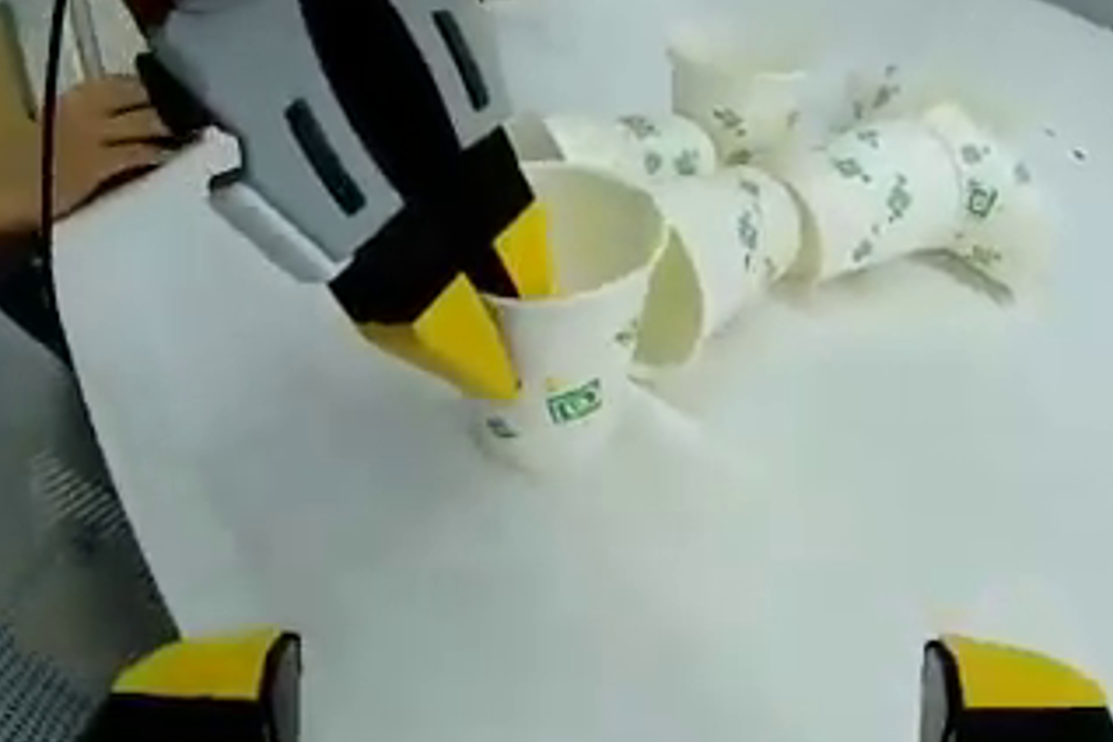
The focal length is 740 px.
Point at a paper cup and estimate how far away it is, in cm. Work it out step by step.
Location: (747, 92)
Endpoints: (673, 101), (806, 101)
Size in pixels = 806 − 673 = 133 px
Physical size ≈ 6.4 cm
Distance = focal length × physical size / size in pixels = 740 × 6.4 / 133 = 35.6 cm
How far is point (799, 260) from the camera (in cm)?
31.1
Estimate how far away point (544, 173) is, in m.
0.238
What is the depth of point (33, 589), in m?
0.198
